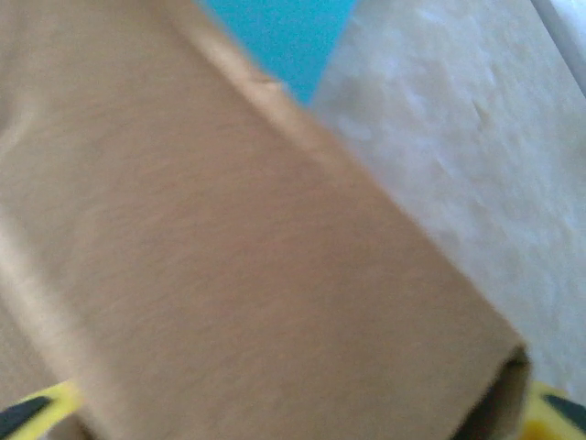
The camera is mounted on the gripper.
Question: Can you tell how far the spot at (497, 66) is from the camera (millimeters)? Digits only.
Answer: 289

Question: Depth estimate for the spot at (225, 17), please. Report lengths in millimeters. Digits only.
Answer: 207

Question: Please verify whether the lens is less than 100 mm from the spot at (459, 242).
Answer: no

